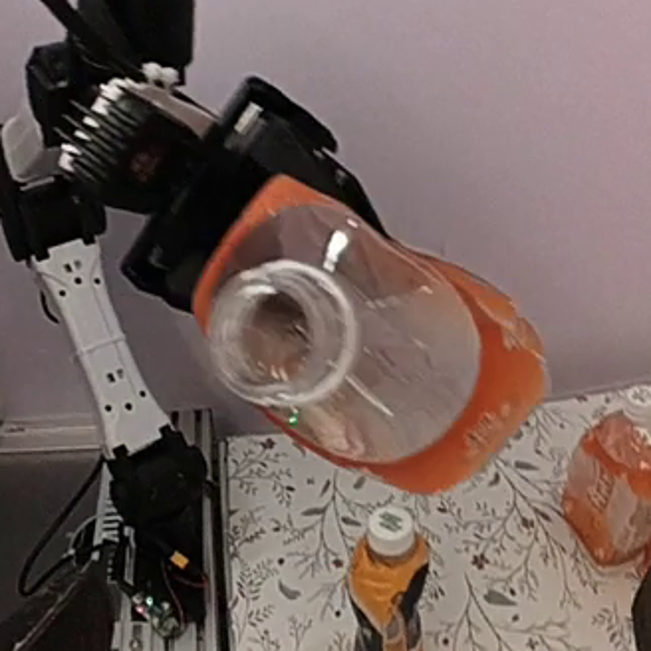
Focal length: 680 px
Which way is the white cap seen at <390, 530> from the fingertips, left or right, and how far?
=> Something like 1.6 cm right.
How much approach distance remains between the fingertips and the white cap seen at <390, 530>?
=> 23.4 cm.
